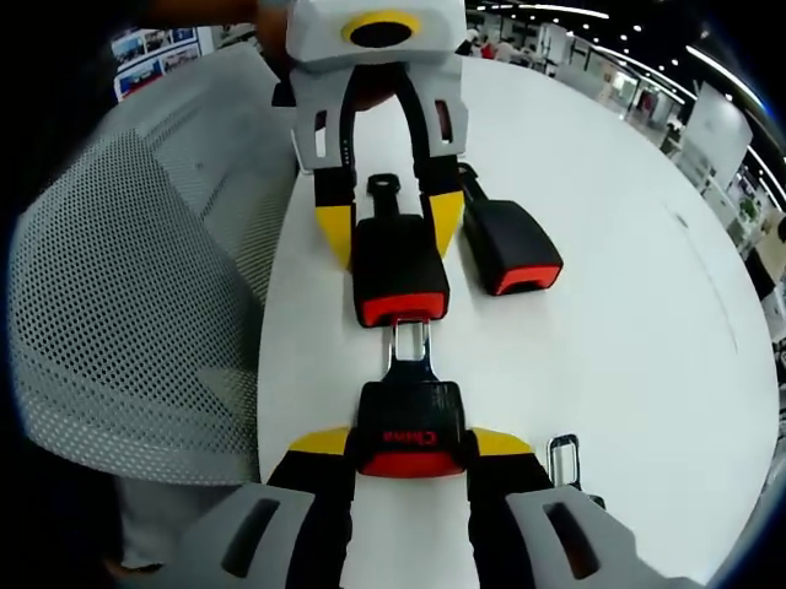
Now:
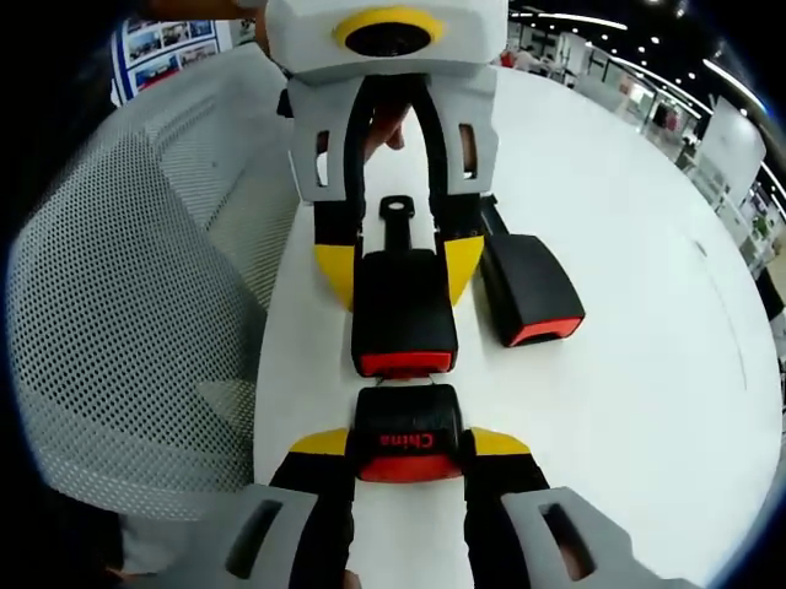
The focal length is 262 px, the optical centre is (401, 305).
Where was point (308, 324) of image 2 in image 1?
[307, 288]
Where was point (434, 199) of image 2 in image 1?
[418, 165]
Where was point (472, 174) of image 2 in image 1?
[449, 140]
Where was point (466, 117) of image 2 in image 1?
[440, 95]
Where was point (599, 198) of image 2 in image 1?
[577, 173]
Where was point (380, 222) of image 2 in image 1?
[368, 198]
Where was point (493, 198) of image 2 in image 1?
[472, 170]
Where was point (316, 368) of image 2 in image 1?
[316, 327]
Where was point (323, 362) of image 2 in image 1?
[322, 321]
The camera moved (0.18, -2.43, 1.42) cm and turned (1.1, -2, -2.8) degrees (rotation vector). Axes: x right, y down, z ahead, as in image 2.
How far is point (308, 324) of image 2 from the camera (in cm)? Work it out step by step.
Match in image 1: (307, 288)
Lens distortion: small
With the camera's turn undone = (307, 288) rotated by (-1.1, 2, 2.8) degrees = (318, 289)
Disparity in y = 289 - 324 = -35 px
Pixels from centre = 289 - 305 = -16 px
Depth = (focal length × move down - pixels from centre × move ahead) / disparity = (262 × (-2.43) - (-16) × 1.42) / (-35) = (-636.66 - (-22.72)) / (-35) = -613.94 / (-35) = 17.5 cm
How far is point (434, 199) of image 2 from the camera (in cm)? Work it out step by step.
Match in image 1: (418, 165)
Lens distortion: too large to triangulate
Depth by eye ≈ 13.1 cm
